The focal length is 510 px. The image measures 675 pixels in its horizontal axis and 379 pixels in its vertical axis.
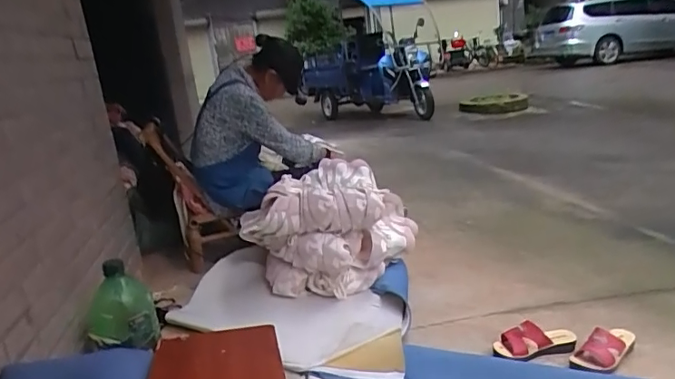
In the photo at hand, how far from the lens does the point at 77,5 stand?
5.386ft

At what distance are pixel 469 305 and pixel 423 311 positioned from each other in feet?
0.468

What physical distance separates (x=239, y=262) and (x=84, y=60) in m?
0.858

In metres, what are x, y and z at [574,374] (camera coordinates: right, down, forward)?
(0.534, 0.416, 1.159)

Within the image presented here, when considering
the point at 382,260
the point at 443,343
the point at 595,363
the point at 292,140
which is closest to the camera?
the point at 595,363

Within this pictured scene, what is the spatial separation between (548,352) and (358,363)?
0.483 m

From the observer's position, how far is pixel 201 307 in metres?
1.705

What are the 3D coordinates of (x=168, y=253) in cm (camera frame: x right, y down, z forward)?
(-70.2, 26.5, 213.7)

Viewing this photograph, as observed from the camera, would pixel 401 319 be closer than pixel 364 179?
Yes

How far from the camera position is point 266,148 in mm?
1945

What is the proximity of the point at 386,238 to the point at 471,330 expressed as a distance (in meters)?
0.391

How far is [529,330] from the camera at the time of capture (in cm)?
131.1

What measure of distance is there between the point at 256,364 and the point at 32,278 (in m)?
0.528

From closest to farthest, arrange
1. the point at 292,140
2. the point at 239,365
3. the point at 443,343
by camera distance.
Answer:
the point at 239,365 → the point at 443,343 → the point at 292,140

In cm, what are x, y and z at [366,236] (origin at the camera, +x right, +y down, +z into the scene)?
(9.8, 15.5, 170.9)

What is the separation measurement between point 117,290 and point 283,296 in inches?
23.29

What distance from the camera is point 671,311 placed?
1.447 m

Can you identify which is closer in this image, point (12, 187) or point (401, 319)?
point (12, 187)

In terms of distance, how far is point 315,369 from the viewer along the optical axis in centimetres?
131.8

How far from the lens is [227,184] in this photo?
1.865 m

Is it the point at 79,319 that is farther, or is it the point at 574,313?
the point at 574,313

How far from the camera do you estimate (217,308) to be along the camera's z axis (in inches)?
67.19

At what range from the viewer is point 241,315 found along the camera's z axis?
1680 millimetres
